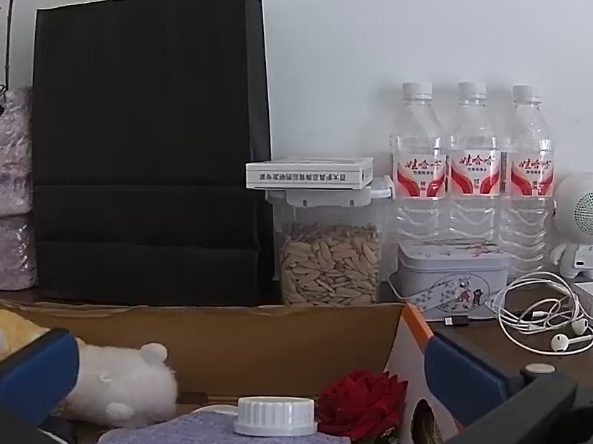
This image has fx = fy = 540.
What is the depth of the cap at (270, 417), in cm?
25.6
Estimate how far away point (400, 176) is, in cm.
54.2
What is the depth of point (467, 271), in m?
0.464
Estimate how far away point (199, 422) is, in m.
0.244
